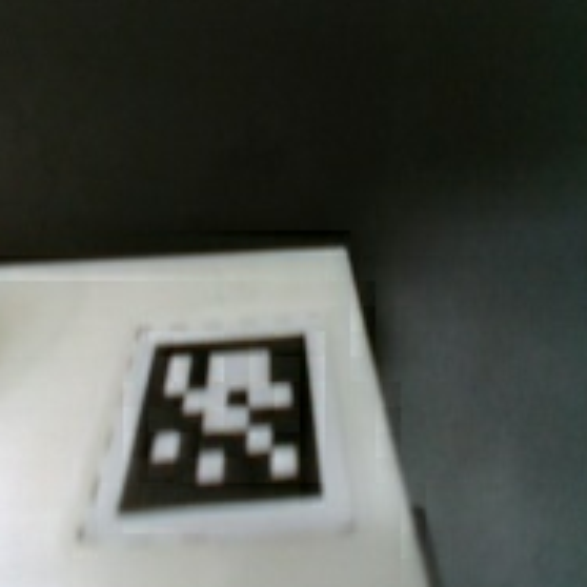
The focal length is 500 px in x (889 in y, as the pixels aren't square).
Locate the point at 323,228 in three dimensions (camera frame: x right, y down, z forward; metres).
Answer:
(0.005, -0.006, 0.085)

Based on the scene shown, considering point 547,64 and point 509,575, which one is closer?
point 547,64

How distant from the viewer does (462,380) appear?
94 millimetres

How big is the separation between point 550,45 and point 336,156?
35 mm

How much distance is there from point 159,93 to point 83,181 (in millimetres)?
15

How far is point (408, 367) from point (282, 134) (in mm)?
34

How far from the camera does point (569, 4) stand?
0.079m

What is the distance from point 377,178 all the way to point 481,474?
0.041 meters

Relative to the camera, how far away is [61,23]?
0.247ft

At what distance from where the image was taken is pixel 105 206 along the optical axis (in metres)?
0.082

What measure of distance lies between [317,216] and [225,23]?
2.3 cm

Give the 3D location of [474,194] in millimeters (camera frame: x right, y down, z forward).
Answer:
(31, -10, 85)

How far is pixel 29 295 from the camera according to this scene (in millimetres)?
79

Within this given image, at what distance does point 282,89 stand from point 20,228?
45 millimetres

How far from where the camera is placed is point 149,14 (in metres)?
0.076

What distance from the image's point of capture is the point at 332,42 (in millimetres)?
78

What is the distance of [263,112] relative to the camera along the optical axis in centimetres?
8.0

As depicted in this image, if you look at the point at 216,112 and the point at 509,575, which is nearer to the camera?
the point at 216,112

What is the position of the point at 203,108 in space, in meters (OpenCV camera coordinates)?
(-0.014, -0.017, 0.079)

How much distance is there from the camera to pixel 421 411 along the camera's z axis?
0.311 feet
